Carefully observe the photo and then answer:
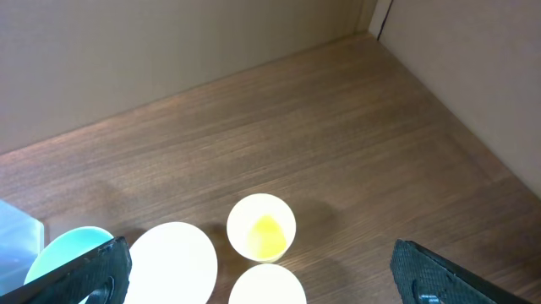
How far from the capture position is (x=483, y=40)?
0.397 metres

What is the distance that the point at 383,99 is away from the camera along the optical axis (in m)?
0.504

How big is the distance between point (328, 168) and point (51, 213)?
43.9 centimetres

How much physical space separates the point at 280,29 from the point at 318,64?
104 mm

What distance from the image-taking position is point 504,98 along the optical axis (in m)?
0.395

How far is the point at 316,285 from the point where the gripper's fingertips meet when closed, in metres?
0.294

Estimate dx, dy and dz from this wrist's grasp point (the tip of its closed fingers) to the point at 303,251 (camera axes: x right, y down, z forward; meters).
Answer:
(0.048, 0.101, 0.276)

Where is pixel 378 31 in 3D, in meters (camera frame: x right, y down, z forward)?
(0.239, -0.259, 0.591)

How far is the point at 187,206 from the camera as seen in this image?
0.417 meters

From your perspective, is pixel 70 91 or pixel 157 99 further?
pixel 157 99

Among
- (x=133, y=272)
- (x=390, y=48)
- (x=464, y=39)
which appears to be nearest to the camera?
(x=133, y=272)

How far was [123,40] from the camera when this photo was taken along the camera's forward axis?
16.60 inches

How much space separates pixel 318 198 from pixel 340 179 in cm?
4.7

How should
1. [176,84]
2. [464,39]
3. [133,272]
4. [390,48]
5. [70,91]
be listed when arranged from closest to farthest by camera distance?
[133,272] < [464,39] < [70,91] < [176,84] < [390,48]

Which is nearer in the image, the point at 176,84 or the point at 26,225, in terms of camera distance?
the point at 26,225

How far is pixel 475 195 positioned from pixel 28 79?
68.7 cm

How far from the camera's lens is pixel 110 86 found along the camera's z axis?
473mm

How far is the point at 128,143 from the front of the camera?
0.487 meters

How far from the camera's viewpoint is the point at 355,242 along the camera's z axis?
372 mm

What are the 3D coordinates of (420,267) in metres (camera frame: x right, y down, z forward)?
(0.045, 0.034, 0.079)

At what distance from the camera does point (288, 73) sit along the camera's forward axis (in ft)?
1.818

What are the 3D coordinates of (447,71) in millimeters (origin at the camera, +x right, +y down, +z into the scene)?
(309, -137, 468)

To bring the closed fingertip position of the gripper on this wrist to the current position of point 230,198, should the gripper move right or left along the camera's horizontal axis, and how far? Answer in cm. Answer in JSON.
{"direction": "left", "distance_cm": 5.7}

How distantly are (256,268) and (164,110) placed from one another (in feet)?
1.186

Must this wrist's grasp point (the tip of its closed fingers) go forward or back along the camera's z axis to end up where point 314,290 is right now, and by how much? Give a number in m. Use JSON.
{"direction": "forward", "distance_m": 0.250}

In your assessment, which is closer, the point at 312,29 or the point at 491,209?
the point at 491,209

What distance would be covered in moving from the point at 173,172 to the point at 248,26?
28.8cm
